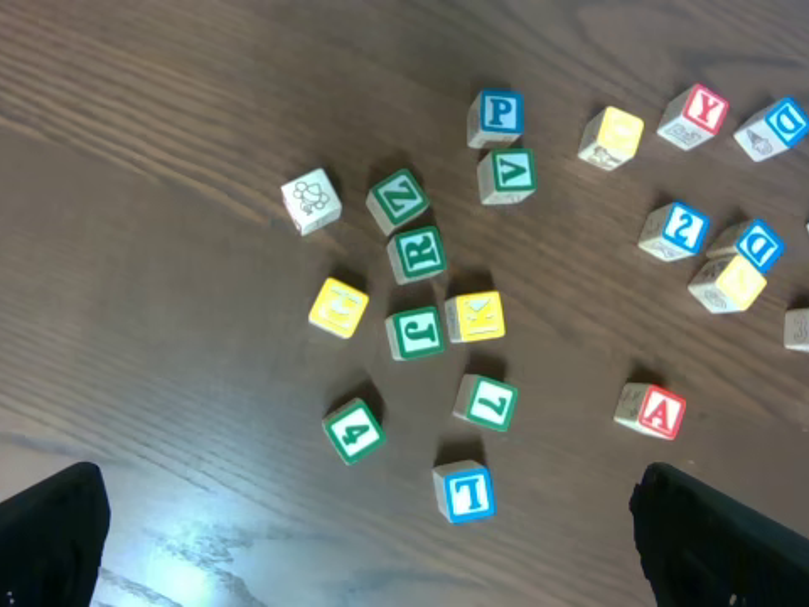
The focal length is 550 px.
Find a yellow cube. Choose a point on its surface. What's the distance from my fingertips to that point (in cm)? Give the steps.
Where the fingertips would meet: at (360, 497), depth ≈ 9.5 cm
Yellow cube: at (341, 302), depth ≈ 35.1 cm
Forward = object depth − fingertip depth = 35.1 − 9.5 = 25.6 cm
Right of the fingertips ≈ -1.5 cm
Down from the fingertips ≈ -3.4 cm
Straight-line distance = √(forward² + right² + down²) = √(25.6² + (-1.5)² + (-3.4)²) = 25.9 cm
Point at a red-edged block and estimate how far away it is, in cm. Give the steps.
Position in the image: (649, 413)
Edges: (643, 433), (658, 386)
Size in pixels = √((658 − 643)² + (433 − 386)²) = 49 px
Physical size ≈ 3.3 cm
Distance = focal length × physical size / size in pixels = 550 × 3.3 / 49 = 37.0 cm
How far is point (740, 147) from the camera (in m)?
0.430
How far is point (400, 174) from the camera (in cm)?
36.4
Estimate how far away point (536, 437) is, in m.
0.388
